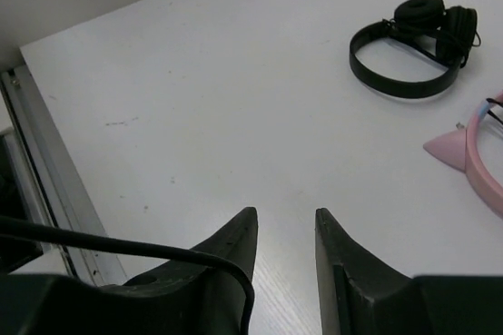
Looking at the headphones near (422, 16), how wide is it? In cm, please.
16.1
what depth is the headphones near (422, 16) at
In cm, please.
47.4
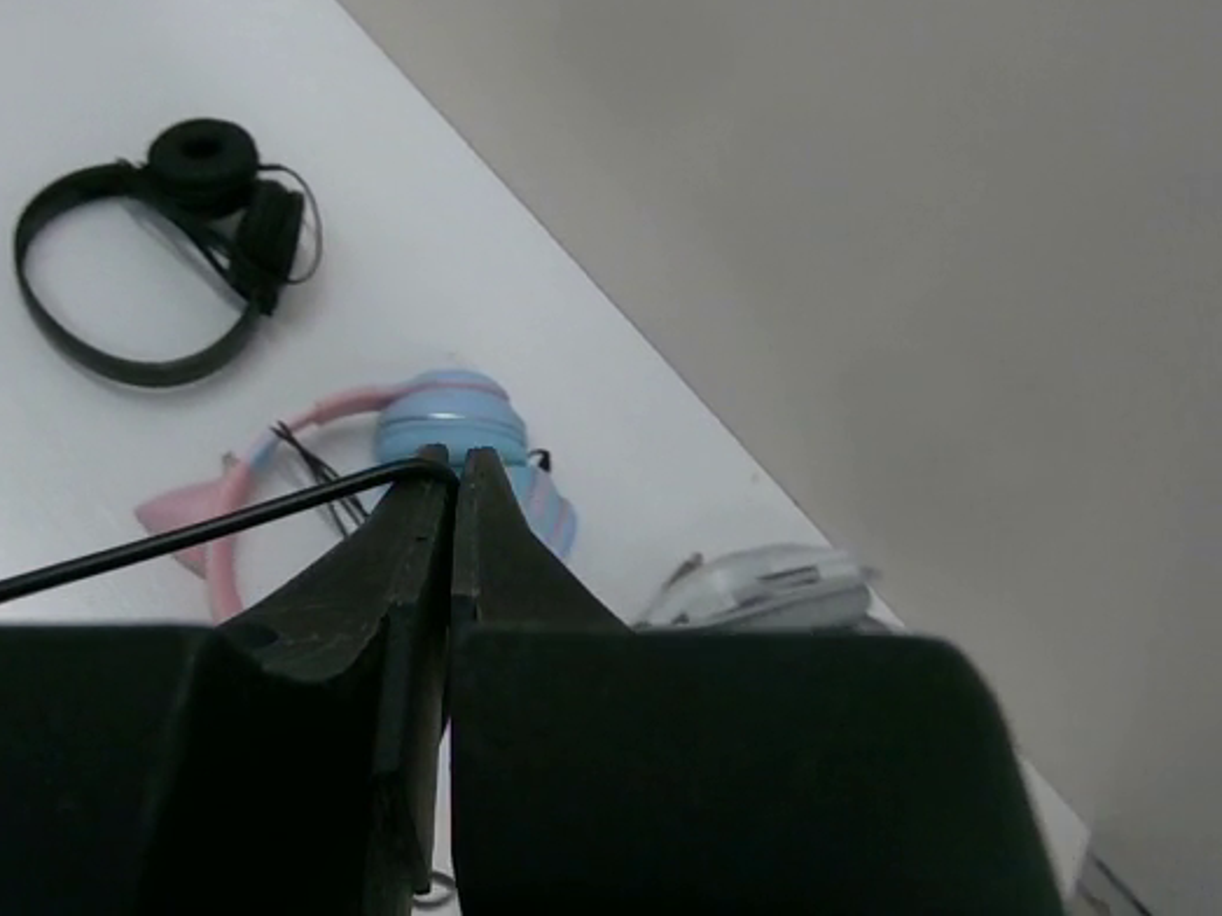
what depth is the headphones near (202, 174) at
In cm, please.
54.7
